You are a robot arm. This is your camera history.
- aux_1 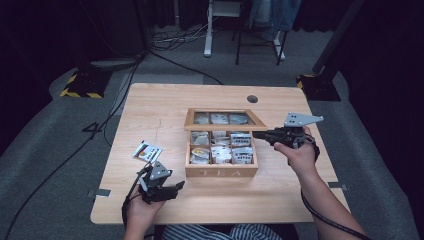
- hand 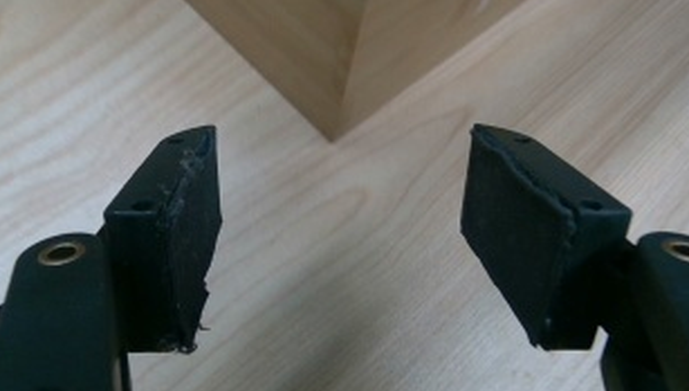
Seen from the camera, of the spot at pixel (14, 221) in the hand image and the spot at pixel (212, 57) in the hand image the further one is the spot at pixel (212, 57) in the hand image.
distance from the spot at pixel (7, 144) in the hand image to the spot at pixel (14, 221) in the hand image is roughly 0.026 m
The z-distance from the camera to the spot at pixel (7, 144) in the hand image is 0.137 m.
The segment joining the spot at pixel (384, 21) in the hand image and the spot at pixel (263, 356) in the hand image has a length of 0.089 m.
